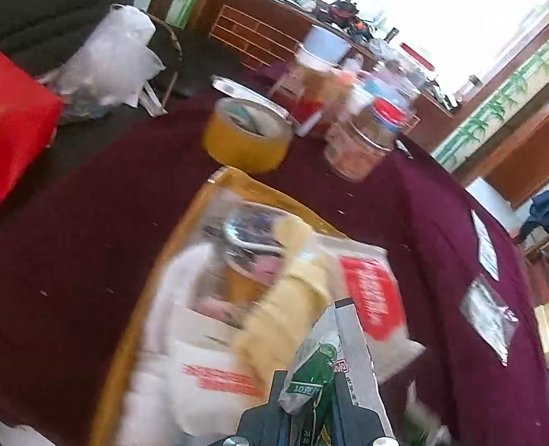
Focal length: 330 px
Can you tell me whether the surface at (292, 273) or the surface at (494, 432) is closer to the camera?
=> surface at (292, 273)
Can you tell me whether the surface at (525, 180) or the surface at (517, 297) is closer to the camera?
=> surface at (517, 297)
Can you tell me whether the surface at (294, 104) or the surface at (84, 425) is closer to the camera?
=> surface at (84, 425)
